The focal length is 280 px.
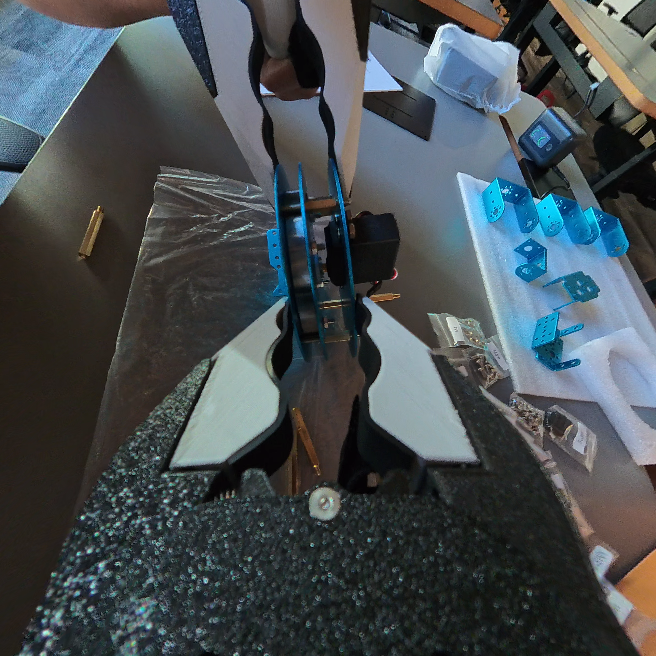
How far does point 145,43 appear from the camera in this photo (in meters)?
0.308

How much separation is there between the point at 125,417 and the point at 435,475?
7.25 inches

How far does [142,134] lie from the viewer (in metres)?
0.258

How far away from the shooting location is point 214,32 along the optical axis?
132 millimetres

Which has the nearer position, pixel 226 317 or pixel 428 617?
pixel 428 617

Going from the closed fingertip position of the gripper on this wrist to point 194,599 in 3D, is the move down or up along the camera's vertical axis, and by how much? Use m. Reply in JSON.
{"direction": "down", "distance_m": 0.055}

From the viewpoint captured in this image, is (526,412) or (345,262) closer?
(345,262)

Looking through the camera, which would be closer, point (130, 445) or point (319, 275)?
point (130, 445)

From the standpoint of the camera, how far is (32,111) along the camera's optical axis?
43.07 inches

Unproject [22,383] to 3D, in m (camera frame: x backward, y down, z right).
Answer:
(-0.160, 0.032, -0.178)

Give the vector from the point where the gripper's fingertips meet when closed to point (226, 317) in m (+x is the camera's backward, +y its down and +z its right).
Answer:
(-0.059, 0.007, -0.077)

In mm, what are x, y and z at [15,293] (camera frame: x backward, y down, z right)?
(-177, -22, -201)

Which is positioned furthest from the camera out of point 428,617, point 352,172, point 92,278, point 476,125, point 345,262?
point 476,125

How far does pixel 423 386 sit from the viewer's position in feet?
0.268

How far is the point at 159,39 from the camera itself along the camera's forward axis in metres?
0.319

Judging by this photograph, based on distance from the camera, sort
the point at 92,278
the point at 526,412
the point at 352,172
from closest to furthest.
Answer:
1. the point at 352,172
2. the point at 92,278
3. the point at 526,412

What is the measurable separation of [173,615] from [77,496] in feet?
0.539

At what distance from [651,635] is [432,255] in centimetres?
31.6

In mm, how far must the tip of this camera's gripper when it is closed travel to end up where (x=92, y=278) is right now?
172

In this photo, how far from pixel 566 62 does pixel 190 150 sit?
197.3cm

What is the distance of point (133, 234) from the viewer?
216mm

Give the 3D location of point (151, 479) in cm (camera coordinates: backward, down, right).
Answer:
(-5.9, 3.3, -3.8)

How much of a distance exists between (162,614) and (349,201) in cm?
16.9

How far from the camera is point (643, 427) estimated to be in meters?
0.269

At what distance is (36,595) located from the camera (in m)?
0.130

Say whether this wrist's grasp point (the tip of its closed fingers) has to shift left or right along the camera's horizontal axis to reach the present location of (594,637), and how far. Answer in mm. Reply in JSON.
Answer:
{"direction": "right", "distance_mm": 39}

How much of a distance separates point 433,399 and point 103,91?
1.295 feet
